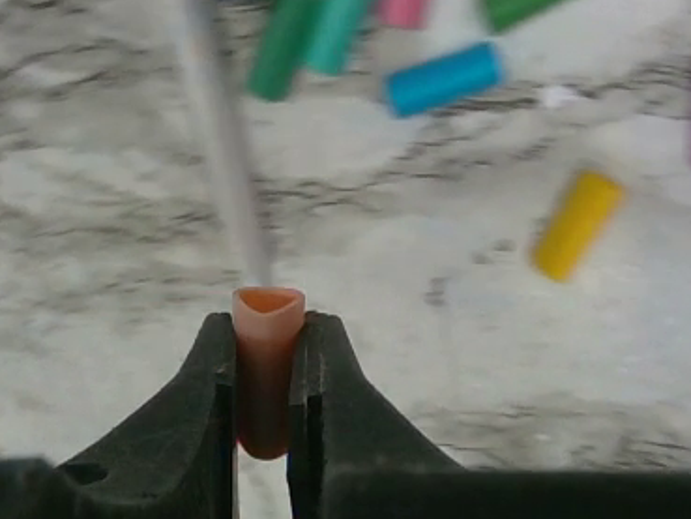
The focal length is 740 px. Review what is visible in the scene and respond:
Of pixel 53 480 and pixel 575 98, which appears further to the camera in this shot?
pixel 575 98

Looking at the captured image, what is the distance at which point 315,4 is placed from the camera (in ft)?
0.64

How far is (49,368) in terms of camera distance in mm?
251

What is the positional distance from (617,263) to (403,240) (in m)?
0.06

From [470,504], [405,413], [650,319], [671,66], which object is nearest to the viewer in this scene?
[470,504]

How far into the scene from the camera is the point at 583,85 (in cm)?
19.9

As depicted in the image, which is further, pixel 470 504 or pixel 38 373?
pixel 38 373

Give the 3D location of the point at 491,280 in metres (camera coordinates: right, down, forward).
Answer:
(0.043, 0.006, 0.221)

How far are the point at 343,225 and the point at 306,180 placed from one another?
1.7 cm

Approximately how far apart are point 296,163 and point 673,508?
189 millimetres

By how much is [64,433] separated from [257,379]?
0.538 feet

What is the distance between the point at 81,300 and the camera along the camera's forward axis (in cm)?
24.1

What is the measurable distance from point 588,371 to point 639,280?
32 mm

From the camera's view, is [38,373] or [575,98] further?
[38,373]

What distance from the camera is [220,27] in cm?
20.6

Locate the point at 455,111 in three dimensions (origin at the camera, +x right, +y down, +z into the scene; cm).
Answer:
(3.1, -4.1, 20.6)

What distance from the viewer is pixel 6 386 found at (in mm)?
256

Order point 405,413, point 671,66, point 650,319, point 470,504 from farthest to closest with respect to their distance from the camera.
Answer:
point 405,413 → point 650,319 → point 671,66 → point 470,504

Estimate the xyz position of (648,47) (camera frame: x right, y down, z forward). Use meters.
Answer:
(0.079, -0.055, 0.194)

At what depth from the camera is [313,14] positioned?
196 millimetres

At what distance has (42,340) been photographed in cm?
24.8

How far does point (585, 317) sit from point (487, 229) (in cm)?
4.0

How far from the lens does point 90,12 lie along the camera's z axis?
20.9 centimetres
